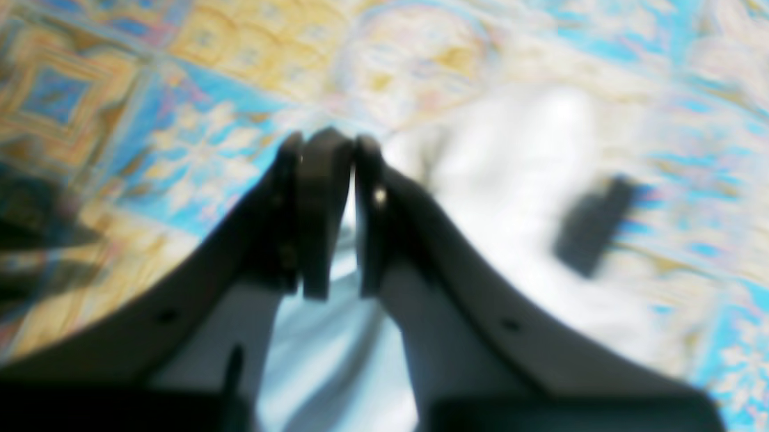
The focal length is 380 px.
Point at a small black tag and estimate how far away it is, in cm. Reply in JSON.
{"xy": [589, 227], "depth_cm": 21.6}
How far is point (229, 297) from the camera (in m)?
0.064
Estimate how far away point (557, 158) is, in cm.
21.7
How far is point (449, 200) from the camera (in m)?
0.214
